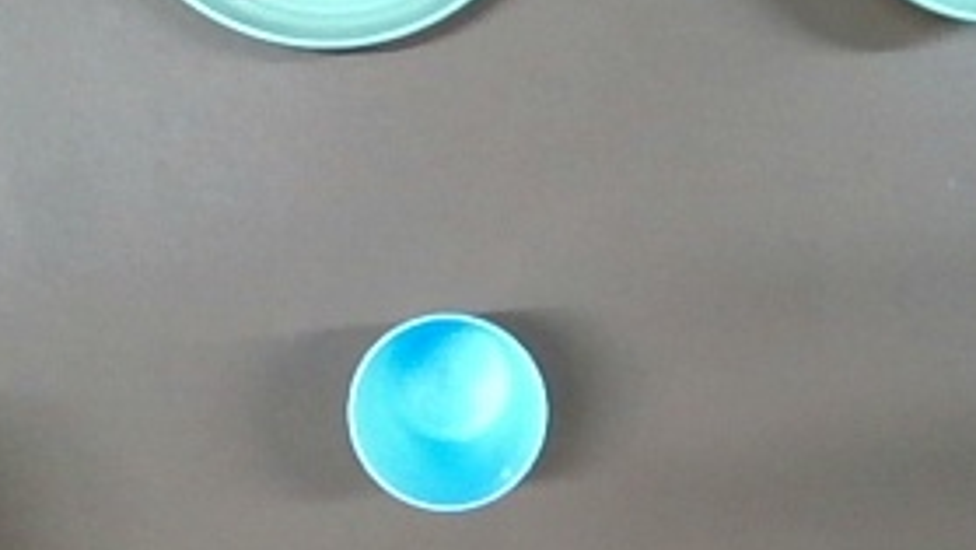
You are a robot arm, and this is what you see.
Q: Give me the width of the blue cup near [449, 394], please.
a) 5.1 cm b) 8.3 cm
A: b)
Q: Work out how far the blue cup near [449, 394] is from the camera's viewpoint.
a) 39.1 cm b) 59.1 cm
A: b)
